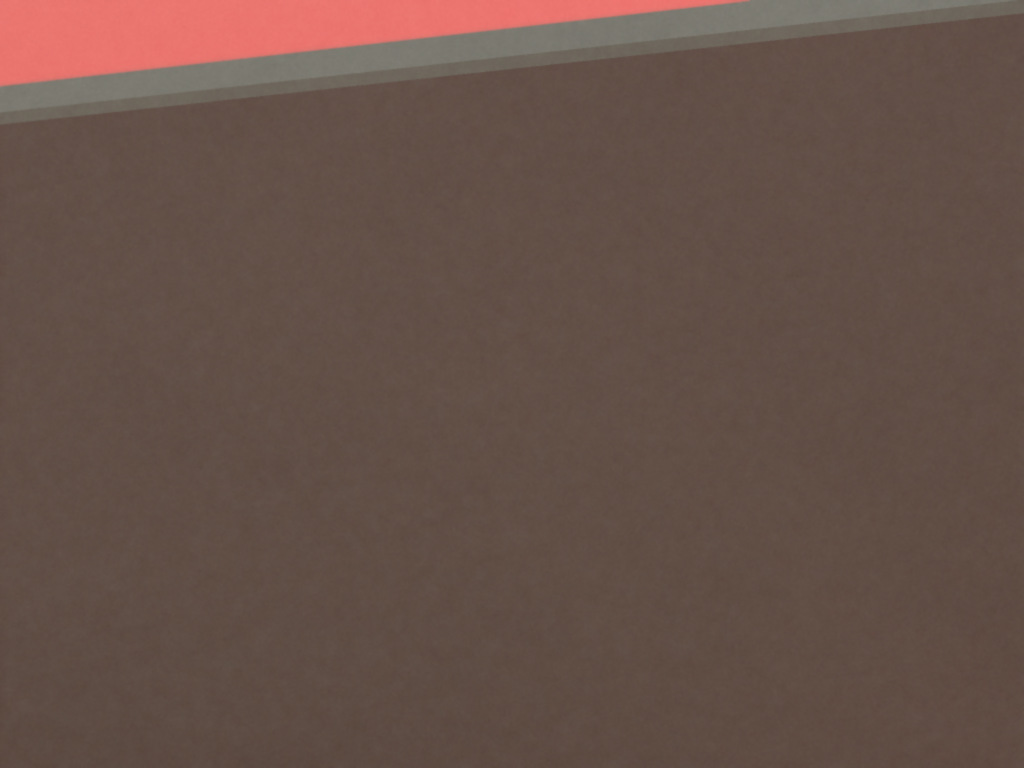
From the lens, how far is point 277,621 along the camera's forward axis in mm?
262

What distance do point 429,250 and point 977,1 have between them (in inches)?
2.71

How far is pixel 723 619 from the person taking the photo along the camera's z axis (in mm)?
250

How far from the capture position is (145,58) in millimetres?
870

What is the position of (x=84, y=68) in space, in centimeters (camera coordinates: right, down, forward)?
(-21.4, -15.8, 87.3)

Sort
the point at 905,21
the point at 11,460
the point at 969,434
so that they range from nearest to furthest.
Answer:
the point at 905,21
the point at 969,434
the point at 11,460

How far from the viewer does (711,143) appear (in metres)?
0.194

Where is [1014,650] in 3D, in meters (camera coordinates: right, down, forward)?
(0.072, 0.038, 0.248)

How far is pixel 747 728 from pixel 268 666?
2.93 inches

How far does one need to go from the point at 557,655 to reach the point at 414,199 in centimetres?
8.5

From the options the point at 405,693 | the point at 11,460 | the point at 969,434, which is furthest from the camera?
the point at 405,693

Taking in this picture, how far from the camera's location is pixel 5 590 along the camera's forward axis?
26.3 cm

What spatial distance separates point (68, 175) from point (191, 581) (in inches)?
2.90

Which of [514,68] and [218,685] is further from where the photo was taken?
[218,685]

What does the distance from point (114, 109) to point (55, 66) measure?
28.36 inches

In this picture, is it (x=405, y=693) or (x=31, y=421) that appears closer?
(x=31, y=421)

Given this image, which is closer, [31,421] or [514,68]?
[514,68]

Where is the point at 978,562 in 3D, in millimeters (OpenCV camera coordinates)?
(63, 24, 236)

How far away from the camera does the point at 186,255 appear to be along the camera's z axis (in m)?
0.214

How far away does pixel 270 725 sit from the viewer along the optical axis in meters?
0.280

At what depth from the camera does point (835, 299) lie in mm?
208

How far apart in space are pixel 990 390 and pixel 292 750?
0.132 m

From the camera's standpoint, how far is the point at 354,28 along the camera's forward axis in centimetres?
85.6
